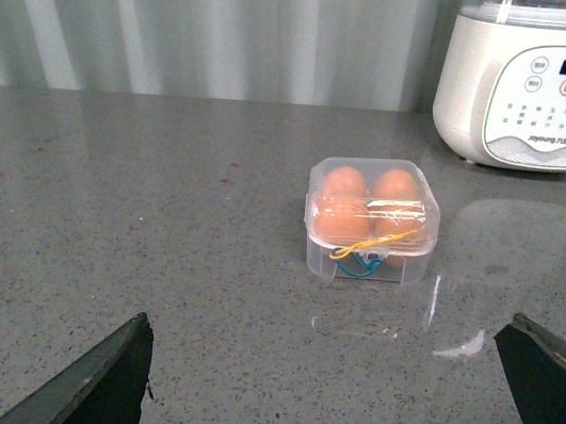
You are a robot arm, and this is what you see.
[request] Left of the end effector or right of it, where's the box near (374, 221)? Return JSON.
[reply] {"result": "right"}
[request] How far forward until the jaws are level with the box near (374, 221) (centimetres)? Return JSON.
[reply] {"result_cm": 19.5}
